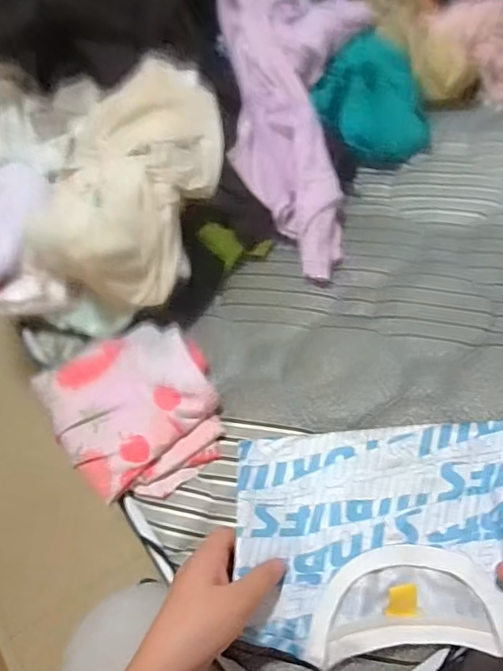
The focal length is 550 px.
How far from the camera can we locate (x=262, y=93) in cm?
71.9

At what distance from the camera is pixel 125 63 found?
2.455 ft

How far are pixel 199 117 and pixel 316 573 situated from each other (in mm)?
511

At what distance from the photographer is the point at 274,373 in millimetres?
597

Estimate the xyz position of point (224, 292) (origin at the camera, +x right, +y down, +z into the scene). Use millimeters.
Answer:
(-26, -40, 666)

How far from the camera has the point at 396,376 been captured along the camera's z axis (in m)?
0.56

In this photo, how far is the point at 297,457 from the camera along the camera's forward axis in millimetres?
516

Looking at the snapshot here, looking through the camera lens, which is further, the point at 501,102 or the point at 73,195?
the point at 501,102

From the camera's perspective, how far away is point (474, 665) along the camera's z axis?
475mm

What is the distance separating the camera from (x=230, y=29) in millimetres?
756

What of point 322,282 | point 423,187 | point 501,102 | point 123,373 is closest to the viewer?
point 123,373

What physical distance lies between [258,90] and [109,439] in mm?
428

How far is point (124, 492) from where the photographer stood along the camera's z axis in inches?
21.40

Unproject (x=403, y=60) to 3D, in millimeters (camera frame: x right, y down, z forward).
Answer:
(194, -322, 764)

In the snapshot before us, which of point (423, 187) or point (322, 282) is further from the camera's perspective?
point (423, 187)

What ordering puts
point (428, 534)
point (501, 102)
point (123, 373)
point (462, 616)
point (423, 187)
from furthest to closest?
point (501, 102)
point (423, 187)
point (123, 373)
point (428, 534)
point (462, 616)

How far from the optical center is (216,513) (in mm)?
530

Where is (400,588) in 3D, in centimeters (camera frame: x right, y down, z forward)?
(12.4, 21.3, 42.4)

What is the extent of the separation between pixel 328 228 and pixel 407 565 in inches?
14.79

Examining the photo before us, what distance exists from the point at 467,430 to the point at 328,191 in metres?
0.32

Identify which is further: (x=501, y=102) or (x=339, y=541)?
(x=501, y=102)

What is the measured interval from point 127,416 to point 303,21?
0.50 m

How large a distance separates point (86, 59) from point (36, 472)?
2.826ft
